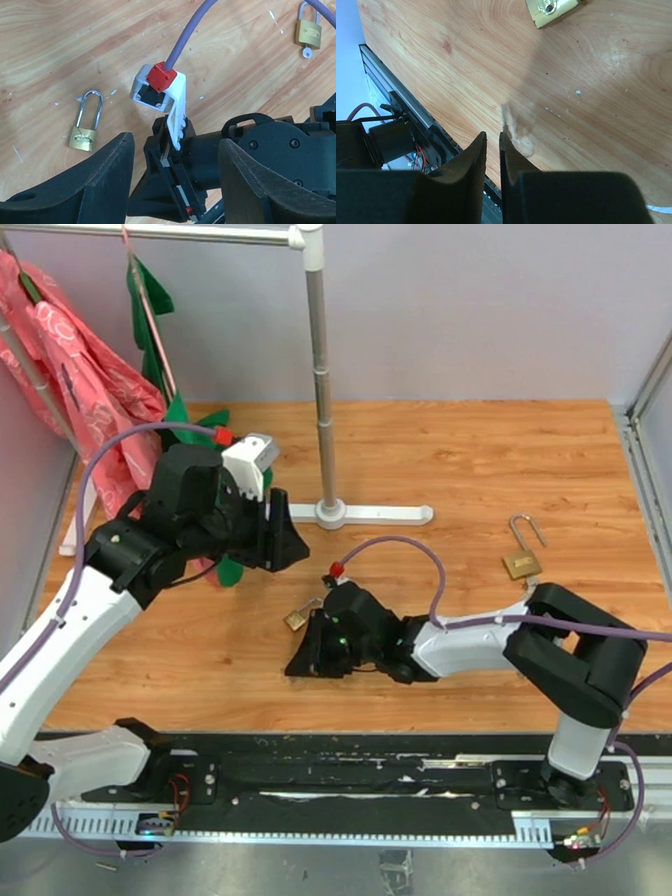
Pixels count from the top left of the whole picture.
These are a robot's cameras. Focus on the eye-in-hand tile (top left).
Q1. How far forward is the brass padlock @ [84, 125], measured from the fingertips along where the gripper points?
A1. 5.3 inches

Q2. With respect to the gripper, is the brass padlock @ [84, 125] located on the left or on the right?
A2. Left

